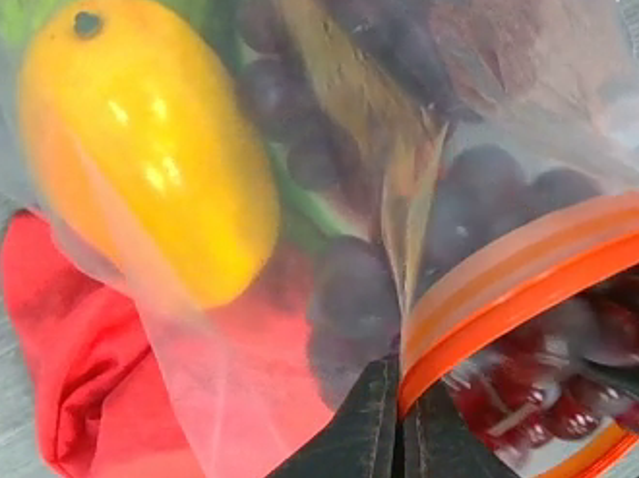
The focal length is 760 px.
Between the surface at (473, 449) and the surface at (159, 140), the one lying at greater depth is the surface at (159, 140).
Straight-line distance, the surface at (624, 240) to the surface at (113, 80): 14.2 centimetres.
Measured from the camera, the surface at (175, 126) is 21.0 centimetres away.
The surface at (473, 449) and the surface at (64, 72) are 16.1 centimetres apart.
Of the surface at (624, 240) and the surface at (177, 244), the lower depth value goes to the surface at (624, 240).
